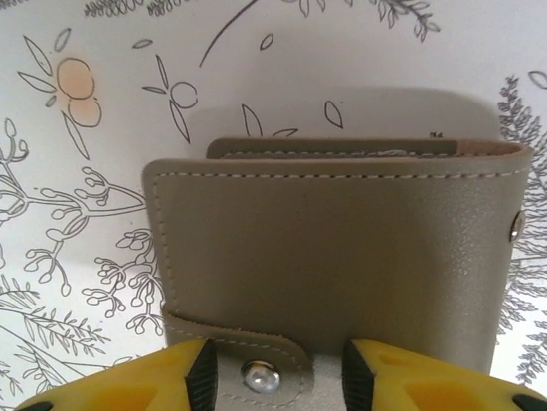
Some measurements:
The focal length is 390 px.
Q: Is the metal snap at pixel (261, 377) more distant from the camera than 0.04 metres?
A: yep
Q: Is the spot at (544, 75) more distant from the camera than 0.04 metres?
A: yep
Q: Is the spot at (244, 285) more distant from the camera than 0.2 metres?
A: nope
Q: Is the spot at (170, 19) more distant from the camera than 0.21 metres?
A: nope
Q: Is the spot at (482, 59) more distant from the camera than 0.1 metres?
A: nope
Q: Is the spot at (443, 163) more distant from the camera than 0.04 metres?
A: yep
